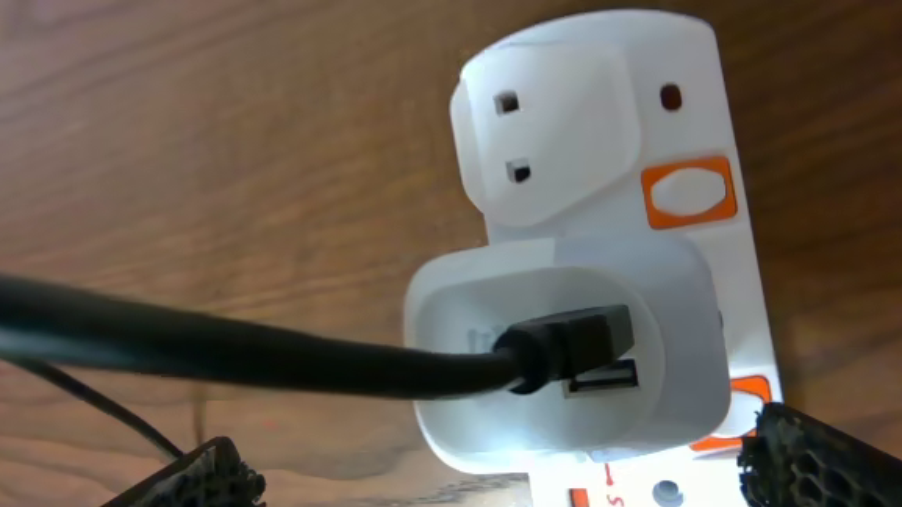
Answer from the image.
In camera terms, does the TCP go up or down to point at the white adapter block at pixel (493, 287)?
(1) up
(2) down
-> 1
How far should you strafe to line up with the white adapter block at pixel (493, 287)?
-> 0.3cm to the right
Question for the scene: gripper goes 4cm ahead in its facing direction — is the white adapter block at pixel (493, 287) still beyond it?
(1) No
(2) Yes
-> 1
